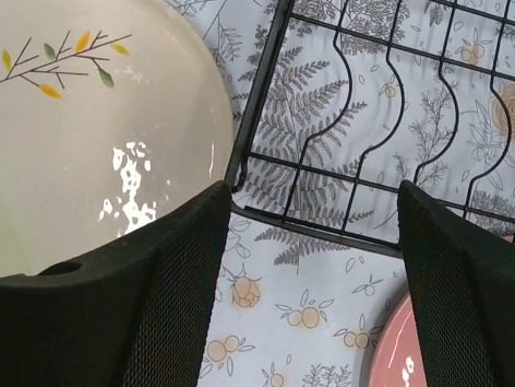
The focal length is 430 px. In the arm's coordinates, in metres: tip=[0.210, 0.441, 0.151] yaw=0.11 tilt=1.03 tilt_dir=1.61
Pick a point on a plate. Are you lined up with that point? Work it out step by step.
Plate: at (99, 116)
Where the gripper would land if lowered straight down: (291, 195)
Gap right in the image ≈ -0.120 m
Gap up in the image ≈ 0.047 m
Image right, in the arm's axes = (cos(yaw), sin(yaw)) = (cos(0.11), sin(0.11)) = (0.994, 0.110)
Image up, in the arm's axes = (-sin(yaw), cos(yaw)) = (-0.110, 0.994)
Move = gap right × image right + gap up × image up = -0.120 × (0.994, 0.110) + 0.047 × (-0.110, 0.994) = (-0.124, 0.034) m
Goal = tip + move = (0.210, 0.441) + (-0.124, 0.034) = (0.086, 0.475) m
Distance to move = √((-0.124)² + 0.034²) = 0.129 m
Lined up (within 0.02 m)? 0.129 ≥ 0.02, so no
